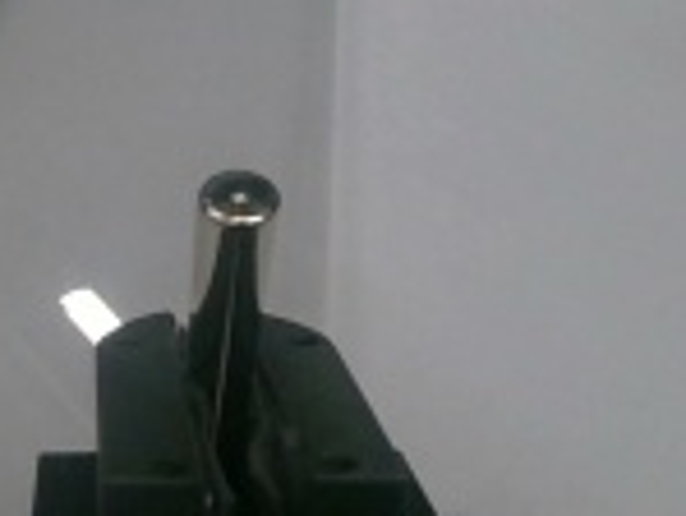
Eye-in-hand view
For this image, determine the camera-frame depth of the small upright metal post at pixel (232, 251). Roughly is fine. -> 9 centimetres
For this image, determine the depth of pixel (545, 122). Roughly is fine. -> 20 centimetres
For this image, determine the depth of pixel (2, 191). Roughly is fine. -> 17 centimetres
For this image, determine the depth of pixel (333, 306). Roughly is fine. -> 16 centimetres
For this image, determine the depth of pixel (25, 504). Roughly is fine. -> 13 centimetres
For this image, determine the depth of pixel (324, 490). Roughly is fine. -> 8 centimetres
